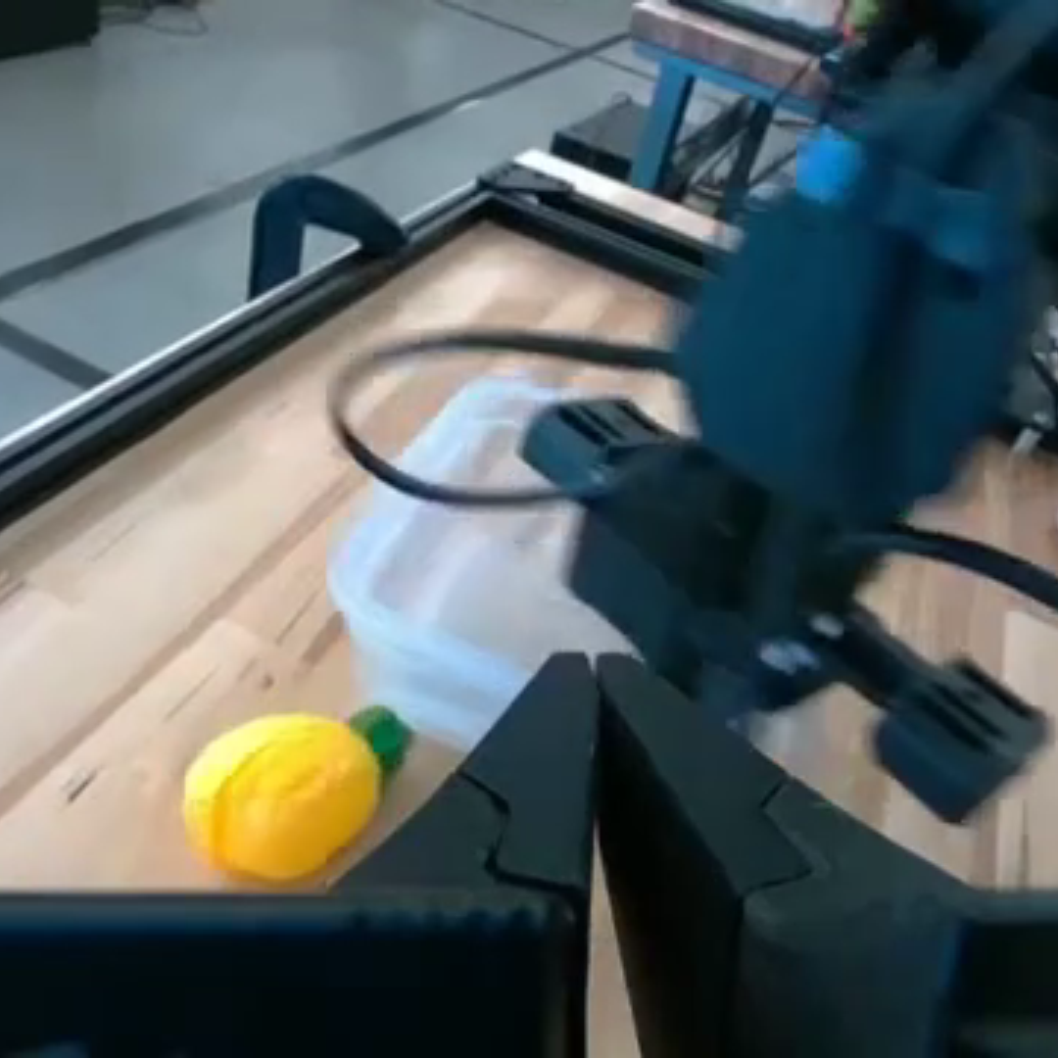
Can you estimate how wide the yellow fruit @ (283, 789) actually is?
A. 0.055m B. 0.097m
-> A
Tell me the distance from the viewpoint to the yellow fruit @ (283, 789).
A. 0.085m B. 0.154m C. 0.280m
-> C
